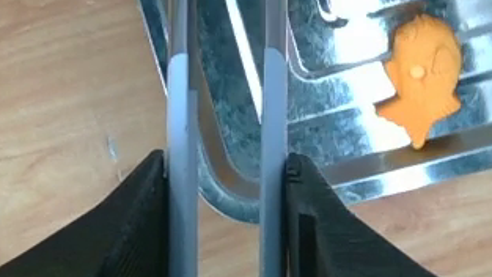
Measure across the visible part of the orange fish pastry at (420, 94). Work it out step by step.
Actual size ≈ 6.3 cm
Endpoints: (413, 145), (432, 17)
Apparent size = √((432 - 413)² + (145 - 17)²) = 129 px
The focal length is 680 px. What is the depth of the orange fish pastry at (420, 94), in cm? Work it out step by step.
Depth = focal length × actual size / apparent size = 680 × 6.3 / 129 = 33.2 cm
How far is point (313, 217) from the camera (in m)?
0.104
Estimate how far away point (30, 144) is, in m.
0.357
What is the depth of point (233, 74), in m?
0.342
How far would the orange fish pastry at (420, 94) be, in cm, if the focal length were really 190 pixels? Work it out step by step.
Depth = focal length × actual size / apparent size = 190 × 6.3 / 129 = 9.3 cm
